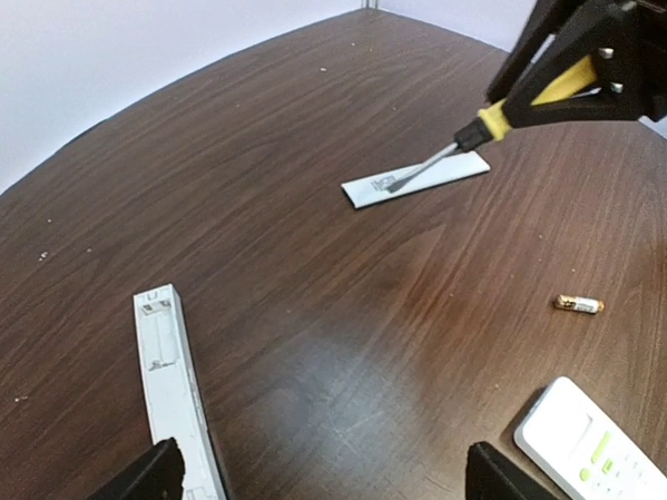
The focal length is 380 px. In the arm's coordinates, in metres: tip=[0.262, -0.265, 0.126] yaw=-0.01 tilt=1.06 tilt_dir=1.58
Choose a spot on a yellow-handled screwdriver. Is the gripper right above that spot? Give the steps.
Yellow-handled screwdriver: at (490, 126)
Spot straight below the gripper: (330, 489)
Gap right in the picture ≈ 0.085 m
Gap up in the picture ≈ 0.150 m
Picture right, in the arm's axes = (cos(yaw), sin(yaw)) = (cos(-0.01), sin(-0.01)) = (1.000, -0.010)
Picture up, in the arm's axes = (-sin(yaw), cos(yaw)) = (0.010, 1.000)
Move = gap right · picture right + gap up · picture up = 0.085 · (1.000, -0.010) + 0.150 · (0.010, 1.000) = (0.087, 0.149) m
Goal = tip + move = (0.262, -0.265) + (0.087, 0.149) = (0.349, -0.116) m
Distance to move = √(0.087² + 0.149²) = 0.173 m
Lined up (within 0.02 m)? 0.173 ≥ 0.02, so no
